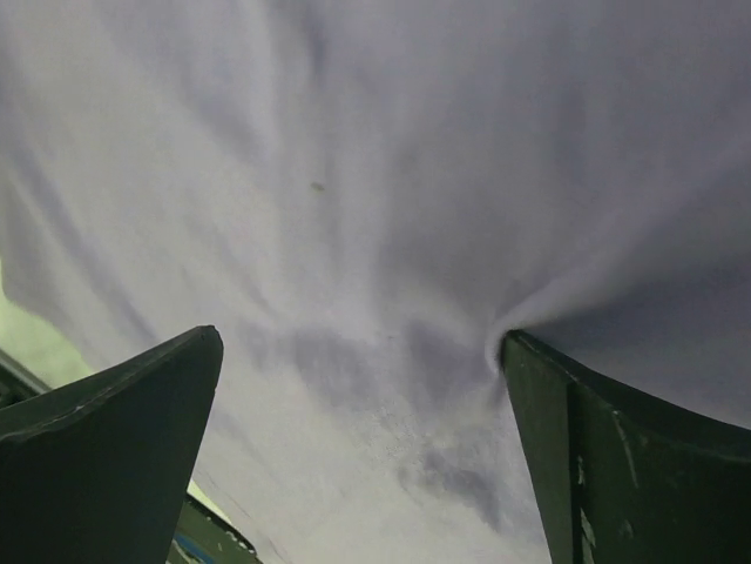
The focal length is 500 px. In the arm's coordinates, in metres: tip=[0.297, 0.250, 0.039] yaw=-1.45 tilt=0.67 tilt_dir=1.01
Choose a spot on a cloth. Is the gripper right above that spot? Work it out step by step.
Cloth: pixel (421, 212)
Where the gripper would land: (403, 306)
Gap right in the picture ≈ 0.006 m
Gap up in the picture ≈ 0.034 m
Picture right, in the arm's axes = (cos(yaw), sin(yaw)) = (cos(-1.45), sin(-1.45)) = (0.121, -0.993)
Picture up, in the arm's axes = (-sin(yaw), cos(yaw)) = (0.993, 0.121)
Move = gap right * picture right + gap up * picture up = 0.006 * (0.121, -0.993) + 0.034 * (0.993, 0.121) = (0.034, -0.002) m
Target = tip + move = (0.297, 0.250) + (0.034, -0.002) = (0.331, 0.248) m
Distance to move = sqrt(0.034^2 + (-0.002)^2) = 0.034 m
Lined up (within 0.02 m)? 0.034 >= 0.02, so no
